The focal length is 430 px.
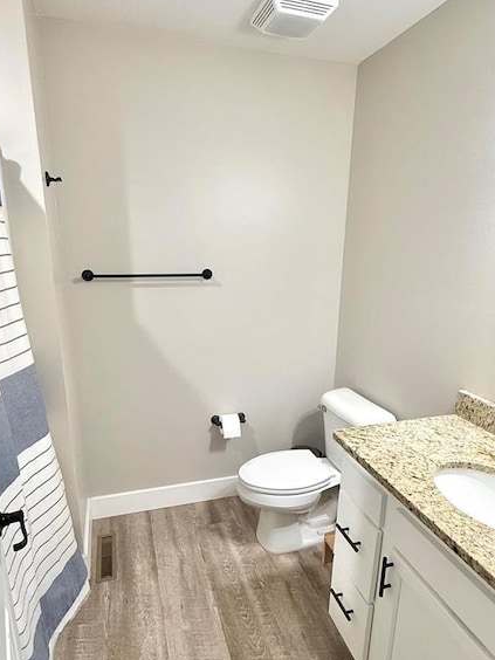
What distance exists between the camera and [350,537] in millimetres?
1394

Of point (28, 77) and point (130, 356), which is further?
point (130, 356)

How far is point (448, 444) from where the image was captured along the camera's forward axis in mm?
1380

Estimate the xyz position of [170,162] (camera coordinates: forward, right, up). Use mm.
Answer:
(2108, -361, 782)

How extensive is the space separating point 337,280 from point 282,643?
1.77 m

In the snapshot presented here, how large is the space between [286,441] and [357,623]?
1272 millimetres

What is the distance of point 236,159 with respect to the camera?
7.21 ft

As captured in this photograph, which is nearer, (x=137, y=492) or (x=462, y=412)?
(x=462, y=412)

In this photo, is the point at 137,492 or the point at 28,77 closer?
the point at 28,77

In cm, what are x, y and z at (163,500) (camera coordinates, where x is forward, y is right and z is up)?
(243, -48, -98)

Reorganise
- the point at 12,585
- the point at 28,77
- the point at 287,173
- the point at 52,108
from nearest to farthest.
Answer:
the point at 12,585 < the point at 28,77 < the point at 52,108 < the point at 287,173

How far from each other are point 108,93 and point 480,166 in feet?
5.09

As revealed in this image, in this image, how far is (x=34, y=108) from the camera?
5.06ft

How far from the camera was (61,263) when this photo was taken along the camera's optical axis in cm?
199

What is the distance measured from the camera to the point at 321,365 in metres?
2.56

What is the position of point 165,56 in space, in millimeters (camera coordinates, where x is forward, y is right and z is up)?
(2022, -361, 1204)

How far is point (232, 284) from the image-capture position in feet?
7.58

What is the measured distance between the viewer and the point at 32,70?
1.58m

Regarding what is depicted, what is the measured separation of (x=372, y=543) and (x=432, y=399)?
29.6 inches

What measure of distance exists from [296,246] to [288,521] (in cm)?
143

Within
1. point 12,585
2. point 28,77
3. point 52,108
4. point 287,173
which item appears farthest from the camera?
point 287,173

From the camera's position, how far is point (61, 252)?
2005 mm

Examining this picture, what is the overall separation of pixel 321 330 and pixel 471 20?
1473mm
